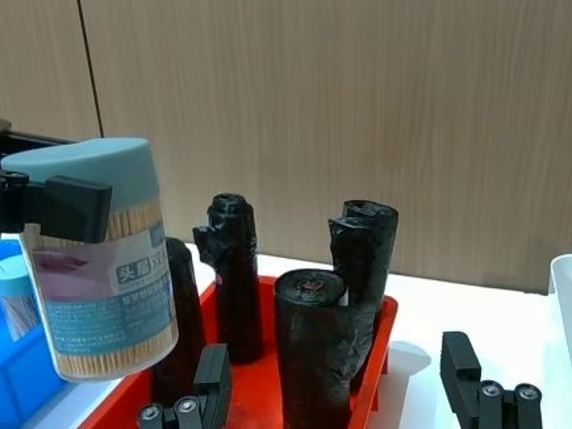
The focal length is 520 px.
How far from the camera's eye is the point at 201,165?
0.689 metres

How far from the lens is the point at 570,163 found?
0.512 meters

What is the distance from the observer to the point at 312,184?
639 mm

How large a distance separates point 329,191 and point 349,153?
0.187 ft

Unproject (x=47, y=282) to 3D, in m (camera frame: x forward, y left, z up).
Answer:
(0.178, 0.078, -0.022)

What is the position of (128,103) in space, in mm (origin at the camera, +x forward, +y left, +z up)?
(694, 207, 148)

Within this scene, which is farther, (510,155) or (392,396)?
(510,155)

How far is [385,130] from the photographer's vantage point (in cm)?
57.6

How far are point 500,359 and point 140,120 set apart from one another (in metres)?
0.523

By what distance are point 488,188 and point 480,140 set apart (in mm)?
56

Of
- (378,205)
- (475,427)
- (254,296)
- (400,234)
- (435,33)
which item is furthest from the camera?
(400,234)

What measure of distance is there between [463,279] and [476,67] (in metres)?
0.251

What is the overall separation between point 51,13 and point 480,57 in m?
0.540

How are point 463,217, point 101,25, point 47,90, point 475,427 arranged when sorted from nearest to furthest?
1. point 475,427
2. point 463,217
3. point 101,25
4. point 47,90

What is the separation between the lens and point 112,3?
643 millimetres

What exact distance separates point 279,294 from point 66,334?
0.148 m

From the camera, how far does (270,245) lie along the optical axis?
2.300 feet

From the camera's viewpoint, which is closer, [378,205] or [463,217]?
[378,205]

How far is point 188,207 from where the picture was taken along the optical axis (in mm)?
727

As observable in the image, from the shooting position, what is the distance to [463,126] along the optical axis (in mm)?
540

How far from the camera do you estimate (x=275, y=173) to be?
65.2cm

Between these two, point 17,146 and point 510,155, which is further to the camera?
point 510,155

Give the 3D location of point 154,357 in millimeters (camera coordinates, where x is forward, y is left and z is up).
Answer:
(196, 48, -52)
